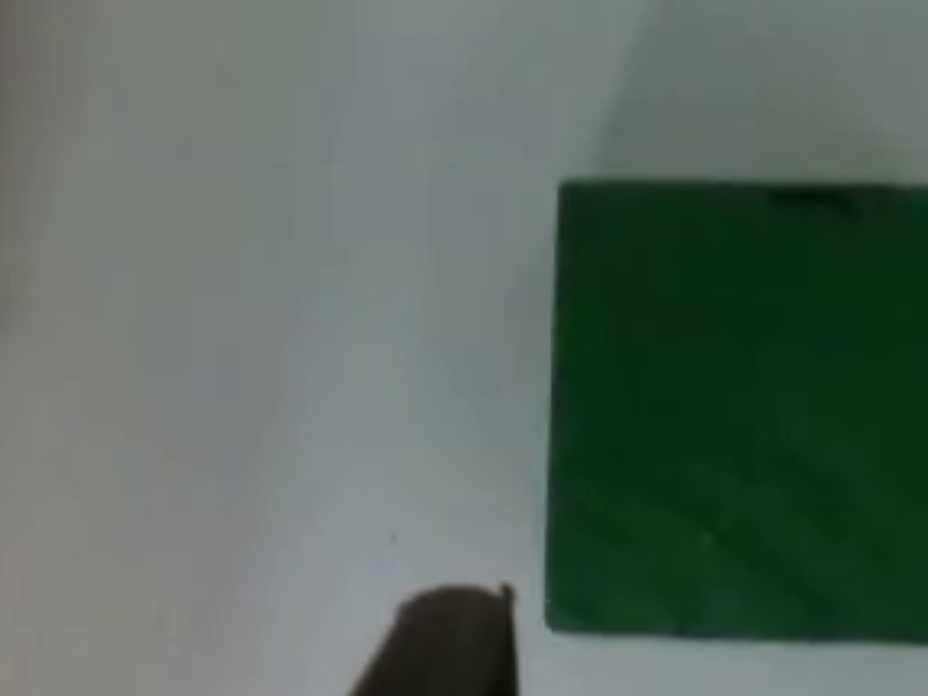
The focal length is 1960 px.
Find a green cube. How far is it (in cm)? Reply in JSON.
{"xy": [778, 356], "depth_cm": 21.5}
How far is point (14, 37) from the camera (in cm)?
27.3
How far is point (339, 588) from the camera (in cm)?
26.2
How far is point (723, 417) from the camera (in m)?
0.21
